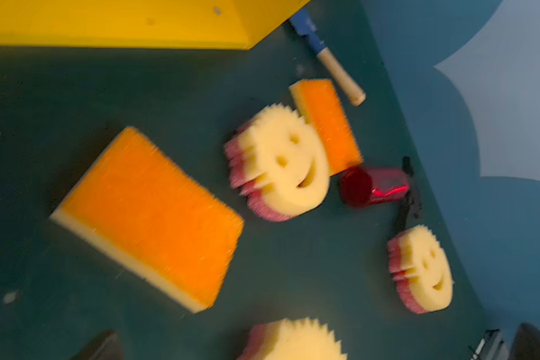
Would the NumPy slice img[:, :img.shape[1] // 2] include the wooden handle @ (357, 96)? no
Is the wooden handle @ (357, 96) lost if only the left half of the frame is kept? yes
Relative to the orange sponge @ (136, 206), does the wooden handle @ (357, 96) belong to the background or the foreground of the shot? the background
Working up from the photo's lower edge, would the wooden handle @ (357, 96) be met later than the orange sponge @ (136, 206)? yes
Would the orange sponge @ (136, 206) have to move leftward in the picture to reach its centre? no
